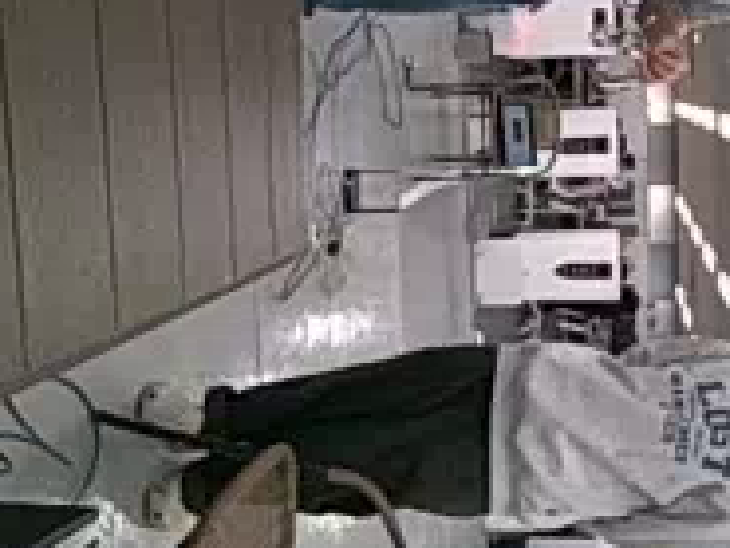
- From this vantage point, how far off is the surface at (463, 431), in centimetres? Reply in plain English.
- The camera sees the surface at (463, 431) at a depth of 184.9 centimetres.
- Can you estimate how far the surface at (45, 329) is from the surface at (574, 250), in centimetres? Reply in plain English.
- The distance from the surface at (574, 250) to the surface at (45, 329) is 707.8 centimetres.
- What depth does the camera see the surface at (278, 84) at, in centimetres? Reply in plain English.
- The surface at (278, 84) is at a depth of 78.4 centimetres.
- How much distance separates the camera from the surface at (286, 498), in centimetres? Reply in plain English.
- Relative to the camera, the surface at (286, 498) sits at a depth of 167.6 centimetres.
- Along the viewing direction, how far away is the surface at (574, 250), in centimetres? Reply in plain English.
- The estimated depth of the surface at (574, 250) from the camera is 729.0 centimetres.
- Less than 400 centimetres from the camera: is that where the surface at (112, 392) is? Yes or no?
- yes
